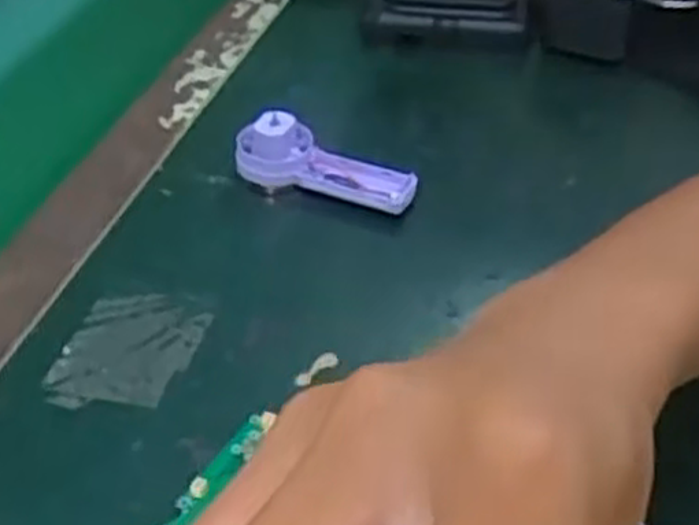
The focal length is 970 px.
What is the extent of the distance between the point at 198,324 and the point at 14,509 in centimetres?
10.5

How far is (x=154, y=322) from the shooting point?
41.7 centimetres

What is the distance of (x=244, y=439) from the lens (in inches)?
14.31

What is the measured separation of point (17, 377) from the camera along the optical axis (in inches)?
15.45

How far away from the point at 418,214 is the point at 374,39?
16.2 centimetres

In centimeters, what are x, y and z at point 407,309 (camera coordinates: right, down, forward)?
(2.5, 2.0, 42.9)

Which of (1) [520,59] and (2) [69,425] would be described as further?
(1) [520,59]

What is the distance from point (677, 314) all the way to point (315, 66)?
37.0cm

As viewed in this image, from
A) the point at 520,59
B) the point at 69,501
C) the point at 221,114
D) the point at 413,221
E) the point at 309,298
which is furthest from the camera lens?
the point at 520,59

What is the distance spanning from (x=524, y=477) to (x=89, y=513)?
231 mm

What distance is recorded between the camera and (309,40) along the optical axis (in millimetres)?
603

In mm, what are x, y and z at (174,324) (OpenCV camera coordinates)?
(-75, 26, 416)

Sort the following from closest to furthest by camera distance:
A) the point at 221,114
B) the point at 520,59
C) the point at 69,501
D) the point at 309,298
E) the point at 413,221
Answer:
the point at 69,501 → the point at 309,298 → the point at 413,221 → the point at 221,114 → the point at 520,59

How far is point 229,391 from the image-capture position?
0.388m

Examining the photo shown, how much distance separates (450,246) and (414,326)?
67 millimetres

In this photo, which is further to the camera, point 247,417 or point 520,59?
point 520,59

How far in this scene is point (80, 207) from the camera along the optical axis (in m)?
0.461

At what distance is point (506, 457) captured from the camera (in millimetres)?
156

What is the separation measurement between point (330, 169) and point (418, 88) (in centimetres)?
10.4

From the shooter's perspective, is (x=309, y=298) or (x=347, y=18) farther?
(x=347, y=18)

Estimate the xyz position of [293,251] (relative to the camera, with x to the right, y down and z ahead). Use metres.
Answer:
(-0.026, -0.005, 0.456)

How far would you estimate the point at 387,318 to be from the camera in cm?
42.6

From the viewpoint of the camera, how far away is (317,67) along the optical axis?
57.7 cm
